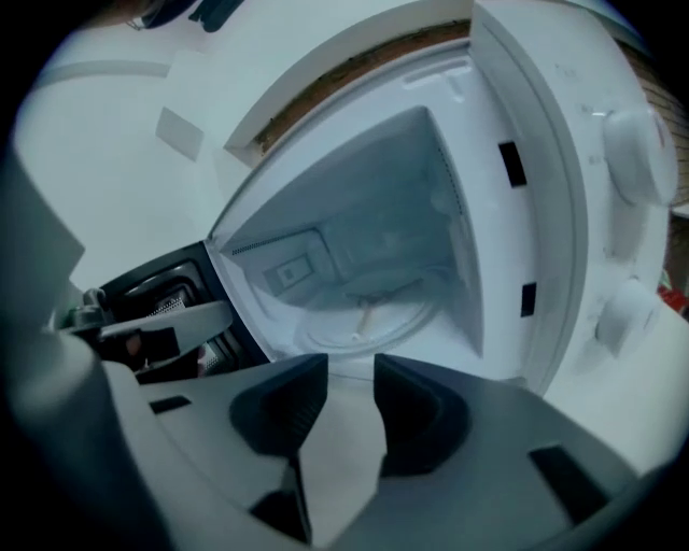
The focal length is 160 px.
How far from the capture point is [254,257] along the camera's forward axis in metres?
0.26

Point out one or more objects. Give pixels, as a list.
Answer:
- control knobs [635,152]
- clear glass turntable plate [373,319]

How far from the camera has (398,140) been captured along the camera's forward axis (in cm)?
8.9

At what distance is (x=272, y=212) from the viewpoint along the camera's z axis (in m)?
0.16

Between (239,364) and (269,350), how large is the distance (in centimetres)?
5.4

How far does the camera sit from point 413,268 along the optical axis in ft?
1.13

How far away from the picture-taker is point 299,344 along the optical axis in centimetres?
23.1

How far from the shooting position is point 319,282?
0.41 m

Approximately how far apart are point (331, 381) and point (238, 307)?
176 millimetres

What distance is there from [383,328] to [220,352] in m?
0.25

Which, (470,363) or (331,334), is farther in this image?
(331,334)

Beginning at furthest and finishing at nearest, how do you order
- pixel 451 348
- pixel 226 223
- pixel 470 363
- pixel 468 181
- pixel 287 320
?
pixel 287 320, pixel 226 223, pixel 451 348, pixel 470 363, pixel 468 181

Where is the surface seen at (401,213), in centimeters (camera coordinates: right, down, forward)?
(10.9, -13.0, 32.1)

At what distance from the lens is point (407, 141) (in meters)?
0.09

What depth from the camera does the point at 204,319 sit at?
0.393ft

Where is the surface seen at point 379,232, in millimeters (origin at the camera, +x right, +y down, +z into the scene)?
(69, -96, 361)

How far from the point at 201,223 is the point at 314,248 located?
0.47 m

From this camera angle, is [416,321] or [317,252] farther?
[317,252]
